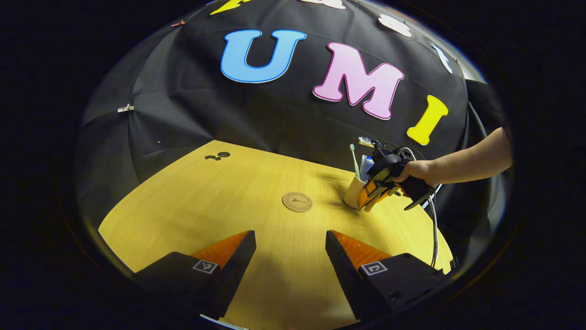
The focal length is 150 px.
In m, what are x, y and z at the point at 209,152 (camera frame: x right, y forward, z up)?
(-0.349, 0.546, 0.075)

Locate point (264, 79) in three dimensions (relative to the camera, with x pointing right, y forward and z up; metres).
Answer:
(-0.099, 0.437, 0.366)

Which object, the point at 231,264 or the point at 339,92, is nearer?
the point at 231,264

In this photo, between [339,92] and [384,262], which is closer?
[384,262]

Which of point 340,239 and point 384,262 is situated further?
point 340,239

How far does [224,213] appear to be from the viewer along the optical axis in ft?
0.996

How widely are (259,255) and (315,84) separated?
60.3 centimetres

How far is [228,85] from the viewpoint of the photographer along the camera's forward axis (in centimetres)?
44.8

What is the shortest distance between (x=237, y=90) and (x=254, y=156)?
323 millimetres

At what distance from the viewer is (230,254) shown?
0.094 metres

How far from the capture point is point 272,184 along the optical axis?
0.468m

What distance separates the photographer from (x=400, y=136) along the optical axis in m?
0.556

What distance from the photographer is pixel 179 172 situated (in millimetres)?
375

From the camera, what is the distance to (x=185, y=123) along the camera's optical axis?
19.77 inches

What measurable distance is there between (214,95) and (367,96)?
62.3 cm

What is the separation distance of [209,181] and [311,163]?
0.459 m

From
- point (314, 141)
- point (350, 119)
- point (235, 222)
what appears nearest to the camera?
point (235, 222)

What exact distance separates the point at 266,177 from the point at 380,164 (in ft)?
1.165

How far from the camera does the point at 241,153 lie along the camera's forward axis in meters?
0.610

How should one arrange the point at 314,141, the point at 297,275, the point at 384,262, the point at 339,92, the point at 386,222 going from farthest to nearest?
the point at 314,141
the point at 339,92
the point at 386,222
the point at 297,275
the point at 384,262

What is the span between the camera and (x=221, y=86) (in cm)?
44.8

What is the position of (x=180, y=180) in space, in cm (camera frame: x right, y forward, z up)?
(-33.6, 34.6, -4.3)

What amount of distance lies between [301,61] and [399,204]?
0.766 metres
